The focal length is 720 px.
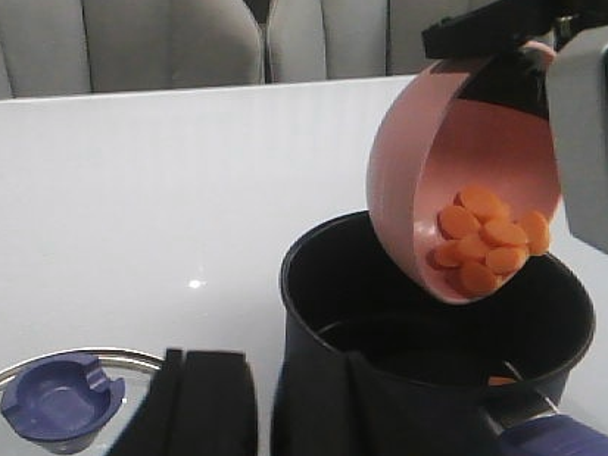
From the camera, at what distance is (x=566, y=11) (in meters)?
0.29

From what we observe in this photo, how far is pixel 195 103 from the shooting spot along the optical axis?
865mm

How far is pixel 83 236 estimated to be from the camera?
599 millimetres

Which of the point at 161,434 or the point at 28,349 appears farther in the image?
the point at 28,349

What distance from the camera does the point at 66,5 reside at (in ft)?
3.56

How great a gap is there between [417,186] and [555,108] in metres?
0.10

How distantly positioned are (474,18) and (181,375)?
0.826 ft

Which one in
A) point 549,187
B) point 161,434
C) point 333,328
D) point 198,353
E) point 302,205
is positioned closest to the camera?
point 161,434

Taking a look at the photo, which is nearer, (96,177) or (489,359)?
(489,359)

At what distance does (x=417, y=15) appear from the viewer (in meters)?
1.24

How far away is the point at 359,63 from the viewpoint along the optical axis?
123.8 centimetres

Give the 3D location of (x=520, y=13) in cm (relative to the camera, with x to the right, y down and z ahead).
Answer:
(8.5, -8.4, 29.1)

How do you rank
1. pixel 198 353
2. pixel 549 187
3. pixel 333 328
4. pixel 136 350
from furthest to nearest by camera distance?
1. pixel 333 328
2. pixel 136 350
3. pixel 549 187
4. pixel 198 353

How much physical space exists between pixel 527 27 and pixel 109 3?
0.93 meters

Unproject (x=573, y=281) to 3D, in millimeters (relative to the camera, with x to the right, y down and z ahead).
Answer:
(152, 30, 418)

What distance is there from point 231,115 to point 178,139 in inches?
3.57

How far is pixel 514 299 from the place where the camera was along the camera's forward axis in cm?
46.4

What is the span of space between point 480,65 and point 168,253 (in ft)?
1.10

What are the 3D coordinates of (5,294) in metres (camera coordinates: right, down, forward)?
(-0.221, 0.050, 0.525)

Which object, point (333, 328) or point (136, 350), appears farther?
point (333, 328)

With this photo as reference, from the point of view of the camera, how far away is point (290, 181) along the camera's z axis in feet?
2.31

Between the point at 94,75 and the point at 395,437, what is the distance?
113.5 cm

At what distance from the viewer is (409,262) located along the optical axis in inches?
13.97
